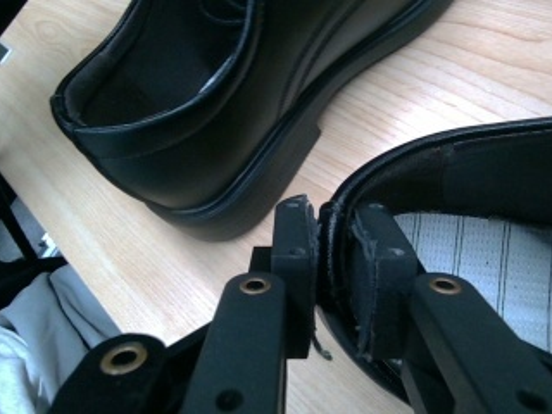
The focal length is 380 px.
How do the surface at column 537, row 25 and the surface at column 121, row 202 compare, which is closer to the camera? The surface at column 537, row 25.
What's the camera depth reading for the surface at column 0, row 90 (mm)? 379 mm or so.
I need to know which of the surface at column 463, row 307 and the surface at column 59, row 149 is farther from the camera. The surface at column 59, row 149 is further away.
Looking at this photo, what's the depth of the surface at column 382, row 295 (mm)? Roughly 75 mm from the viewpoint.
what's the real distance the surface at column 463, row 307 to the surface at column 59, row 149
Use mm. About 328 mm.
